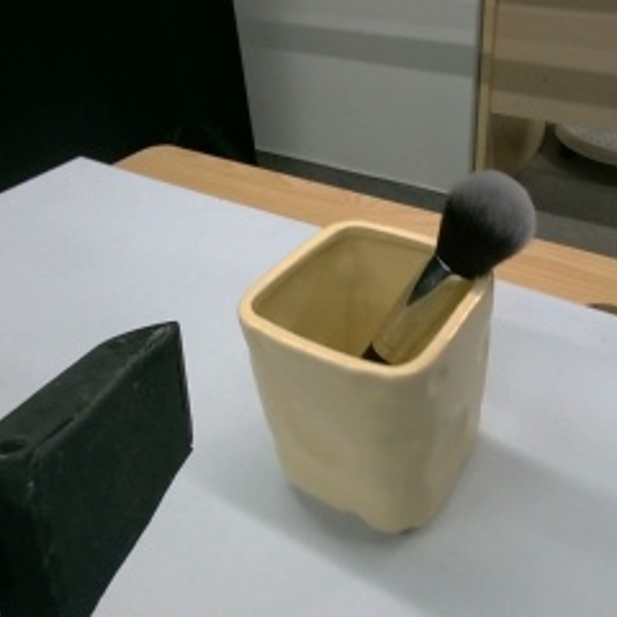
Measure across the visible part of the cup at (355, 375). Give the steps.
True span ~ 12.5 cm
Edge pixels: (300, 487), (424, 239)
Apparent span = sqrt((424 - 300)**2 + (487 - 239)**2) = 277 px
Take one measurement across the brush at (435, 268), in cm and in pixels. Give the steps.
True span ~ 7.7 cm
Edge pixels: (383, 321), (520, 185)
Apparent span = sqrt((520 - 383)**2 + (321 - 185)**2) = 193 px
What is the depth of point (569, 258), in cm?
45.3
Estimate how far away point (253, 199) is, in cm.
54.9
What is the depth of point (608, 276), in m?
0.434
